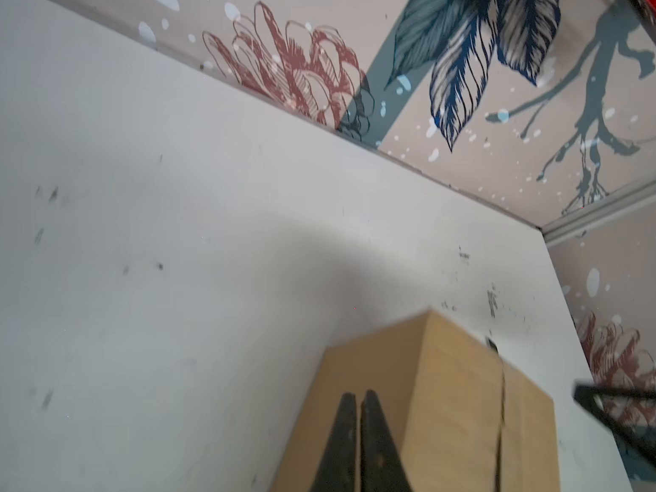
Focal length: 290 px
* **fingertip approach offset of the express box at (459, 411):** 4.7 centimeters
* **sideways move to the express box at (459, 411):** right 6.2 centimeters
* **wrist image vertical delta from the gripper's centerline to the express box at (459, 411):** down 7.4 centimeters
